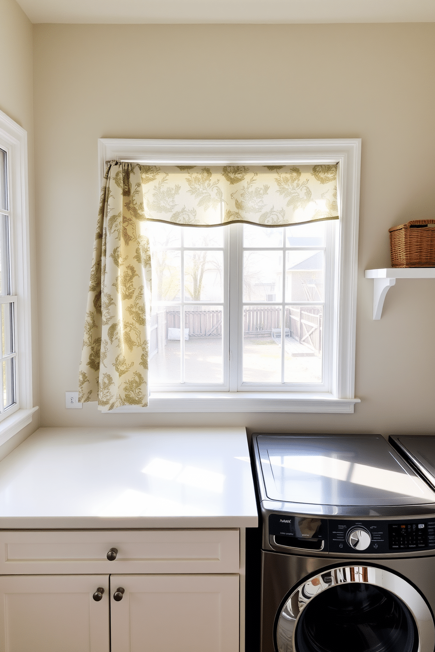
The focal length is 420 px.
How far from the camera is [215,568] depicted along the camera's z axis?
4.51ft

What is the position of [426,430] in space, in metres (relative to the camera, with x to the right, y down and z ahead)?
(1.03, 0.51, 2.06)

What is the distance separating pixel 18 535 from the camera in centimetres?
134

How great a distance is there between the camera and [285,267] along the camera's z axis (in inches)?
82.4

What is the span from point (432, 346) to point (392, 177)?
83 cm

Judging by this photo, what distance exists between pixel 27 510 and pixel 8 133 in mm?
1459

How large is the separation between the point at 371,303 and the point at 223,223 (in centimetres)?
81

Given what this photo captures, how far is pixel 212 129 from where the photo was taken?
6.31 feet

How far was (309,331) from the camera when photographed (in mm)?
2121

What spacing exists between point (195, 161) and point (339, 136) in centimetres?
67

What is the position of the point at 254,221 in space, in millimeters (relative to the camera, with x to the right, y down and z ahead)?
(180, -501, 1995)

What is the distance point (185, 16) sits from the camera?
183 cm

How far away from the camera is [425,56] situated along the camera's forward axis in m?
1.90

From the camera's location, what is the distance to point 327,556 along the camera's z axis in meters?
1.33

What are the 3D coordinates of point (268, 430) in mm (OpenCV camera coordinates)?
(252, 522, 2068)

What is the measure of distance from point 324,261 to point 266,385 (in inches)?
27.1

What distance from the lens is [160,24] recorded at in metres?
1.89

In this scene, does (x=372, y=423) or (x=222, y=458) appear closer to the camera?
(x=222, y=458)

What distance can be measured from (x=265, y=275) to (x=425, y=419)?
106cm
